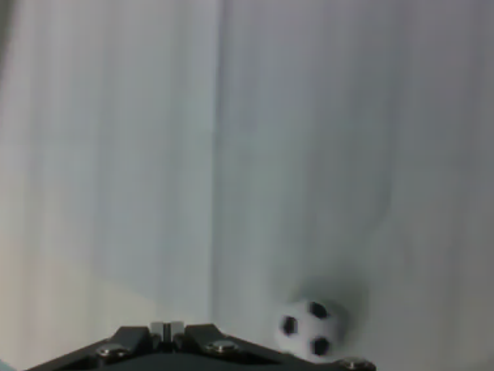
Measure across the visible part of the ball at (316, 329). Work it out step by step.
Physical size ≈ 3.4 cm
Endpoints: (276, 320), (342, 336)
Size in pixels = √((342 − 276)² + (336 − 320)²) = 68 px
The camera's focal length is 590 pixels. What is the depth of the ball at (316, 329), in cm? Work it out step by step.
Depth = focal length × physical size ÷ size in pixels = 590 × 3.4 ÷ 68 = 29.5 cm
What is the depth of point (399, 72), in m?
0.321
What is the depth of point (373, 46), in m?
0.321
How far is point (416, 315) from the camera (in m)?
0.327
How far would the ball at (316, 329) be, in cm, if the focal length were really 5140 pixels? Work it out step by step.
Depth = focal length × physical size ÷ size in pixels = 5140 × 3.4 ÷ 68 = 257.0 cm
